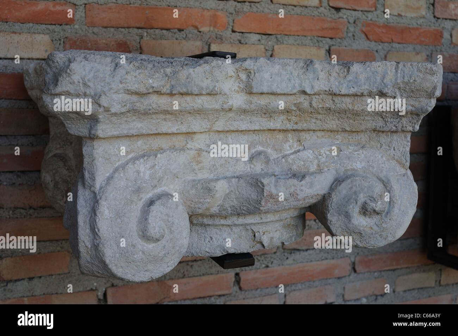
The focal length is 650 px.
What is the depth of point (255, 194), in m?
0.94
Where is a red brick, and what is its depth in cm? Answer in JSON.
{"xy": [154, 17], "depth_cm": 118.3}
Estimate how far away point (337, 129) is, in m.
0.99
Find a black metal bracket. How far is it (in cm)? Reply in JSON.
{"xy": [215, 55], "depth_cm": 97.5}
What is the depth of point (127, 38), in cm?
116.8
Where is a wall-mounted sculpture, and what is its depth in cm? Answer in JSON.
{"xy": [239, 188], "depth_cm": 94.2}
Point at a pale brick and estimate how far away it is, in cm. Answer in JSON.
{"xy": [171, 47], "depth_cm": 120.1}
